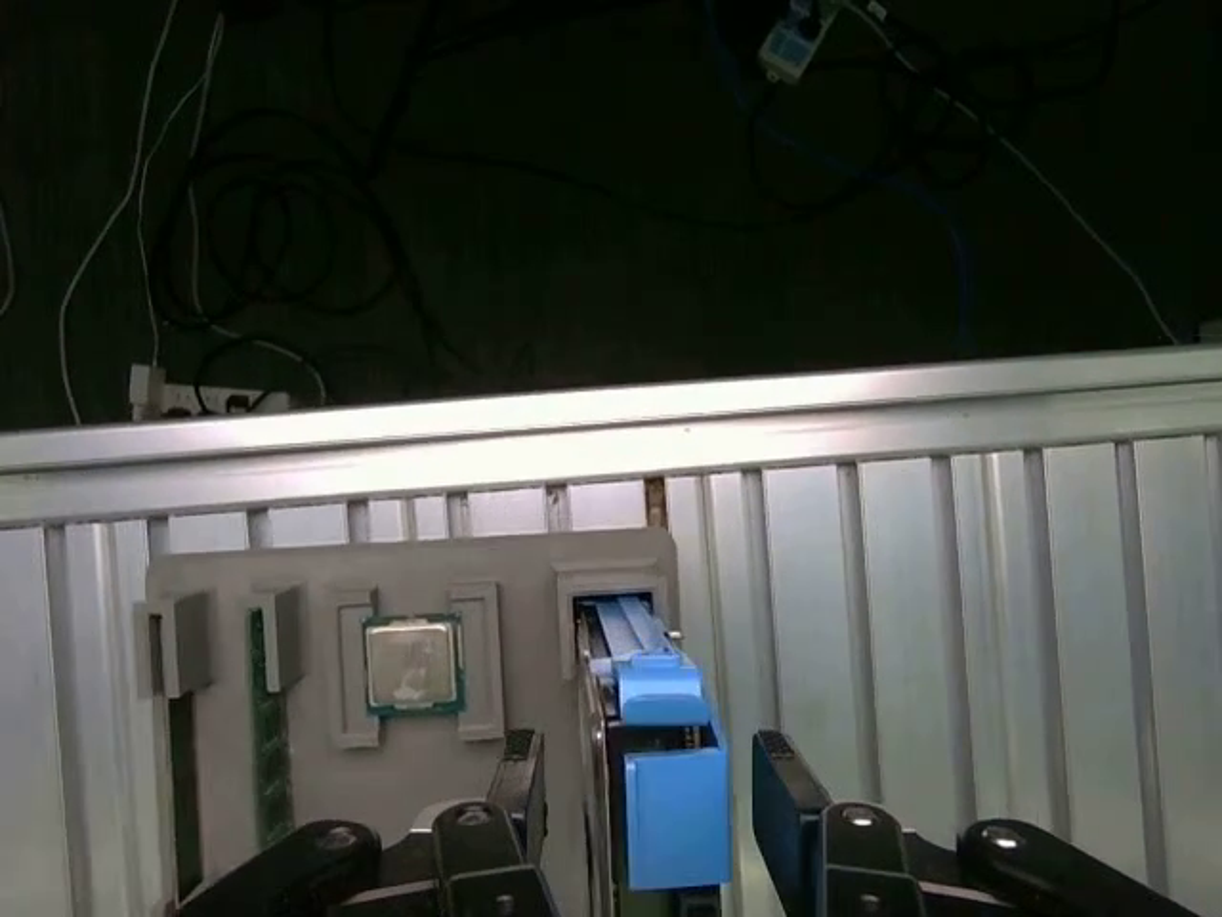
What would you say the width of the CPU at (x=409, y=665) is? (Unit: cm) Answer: 3.6 centimeters
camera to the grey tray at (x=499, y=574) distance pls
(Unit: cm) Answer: I'd estimate 29.3 centimeters.
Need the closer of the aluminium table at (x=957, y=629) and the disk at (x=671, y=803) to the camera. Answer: Pretty sure it's the disk.
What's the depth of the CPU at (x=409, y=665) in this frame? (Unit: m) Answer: Roughly 0.280 meters from the viewpoint.
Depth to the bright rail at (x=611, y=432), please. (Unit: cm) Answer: About 30.7 centimeters.
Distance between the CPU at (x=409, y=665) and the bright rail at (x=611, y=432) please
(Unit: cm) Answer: 11.9 centimeters
